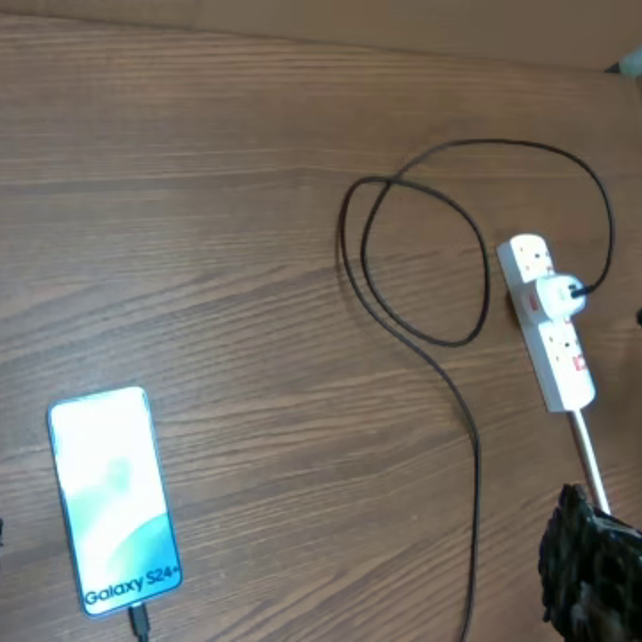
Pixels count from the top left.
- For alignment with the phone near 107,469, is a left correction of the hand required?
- Yes
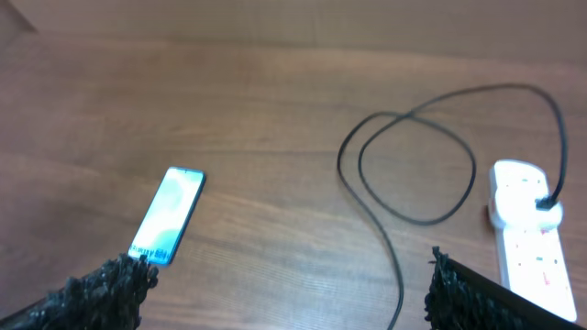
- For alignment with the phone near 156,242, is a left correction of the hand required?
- Yes
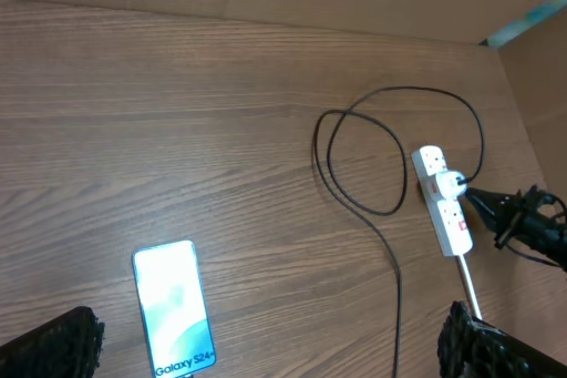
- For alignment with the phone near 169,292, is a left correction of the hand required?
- Yes
